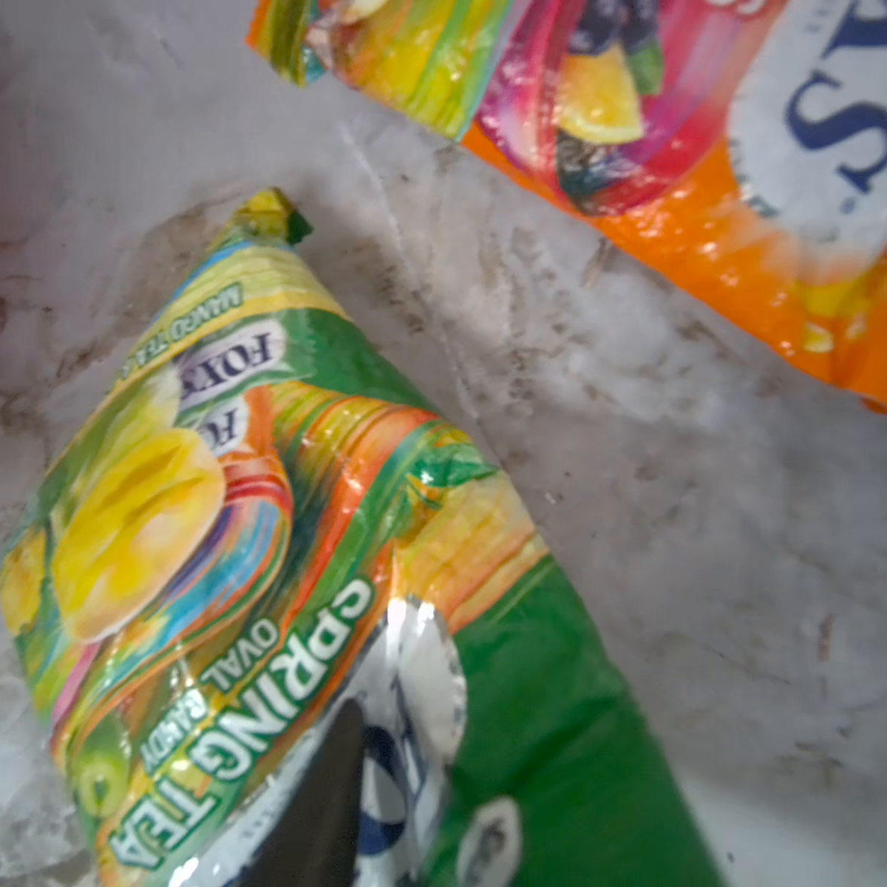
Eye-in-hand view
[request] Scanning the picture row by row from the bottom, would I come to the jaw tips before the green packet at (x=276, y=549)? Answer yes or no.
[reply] yes
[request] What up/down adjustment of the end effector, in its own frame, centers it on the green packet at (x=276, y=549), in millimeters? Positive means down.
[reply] -32
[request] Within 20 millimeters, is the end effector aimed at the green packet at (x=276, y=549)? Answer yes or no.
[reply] no
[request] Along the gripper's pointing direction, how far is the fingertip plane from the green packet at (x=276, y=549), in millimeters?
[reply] 9
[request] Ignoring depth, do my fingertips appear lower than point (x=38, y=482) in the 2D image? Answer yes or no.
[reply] yes
